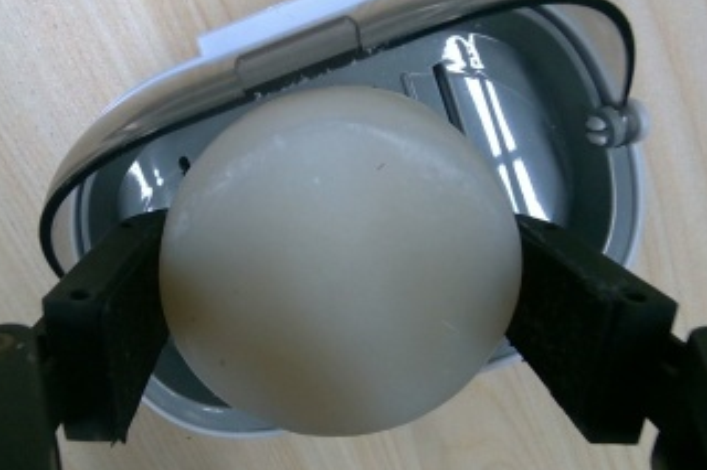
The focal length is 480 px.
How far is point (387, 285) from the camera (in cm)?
7.8
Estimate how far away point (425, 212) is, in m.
0.075
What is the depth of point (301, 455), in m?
0.184
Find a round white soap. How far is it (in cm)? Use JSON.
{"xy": [341, 239], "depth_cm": 7.5}
